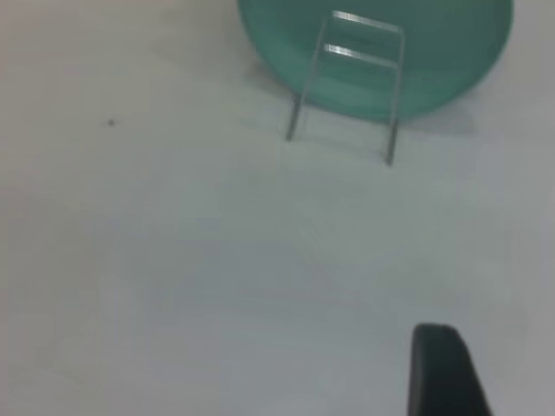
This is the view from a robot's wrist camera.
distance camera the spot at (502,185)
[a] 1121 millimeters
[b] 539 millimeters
b

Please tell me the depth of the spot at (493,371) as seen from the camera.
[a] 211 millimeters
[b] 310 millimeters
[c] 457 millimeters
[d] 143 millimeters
c

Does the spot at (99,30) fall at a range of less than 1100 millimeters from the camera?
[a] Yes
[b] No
a

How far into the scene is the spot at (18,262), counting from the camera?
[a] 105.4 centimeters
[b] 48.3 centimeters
b

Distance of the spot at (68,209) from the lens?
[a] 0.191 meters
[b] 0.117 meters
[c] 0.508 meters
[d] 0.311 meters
c

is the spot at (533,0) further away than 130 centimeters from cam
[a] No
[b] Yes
a

